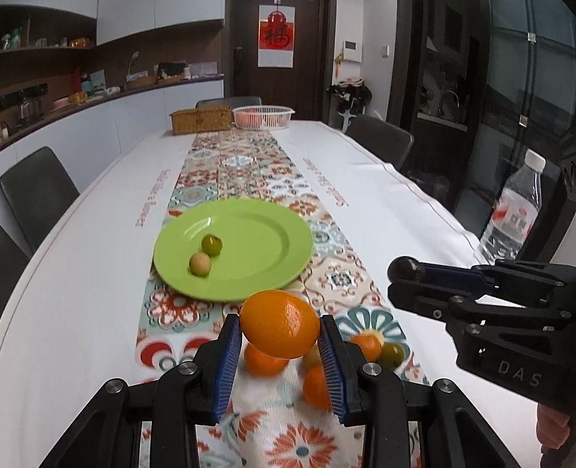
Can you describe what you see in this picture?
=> My black gripper is holding a round orange fruit above a long white table with a floral runner, more fruit and a plate, in a room with chairs and cabinets.
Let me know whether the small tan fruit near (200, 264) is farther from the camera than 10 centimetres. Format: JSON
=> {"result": true}
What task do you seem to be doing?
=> Moving fruit, probably onto the plate
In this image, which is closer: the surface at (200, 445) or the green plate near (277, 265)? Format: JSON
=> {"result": "surface at (200, 445)"}
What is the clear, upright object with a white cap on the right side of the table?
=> A bottle
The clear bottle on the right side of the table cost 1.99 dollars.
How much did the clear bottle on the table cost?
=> 1.99 dollars
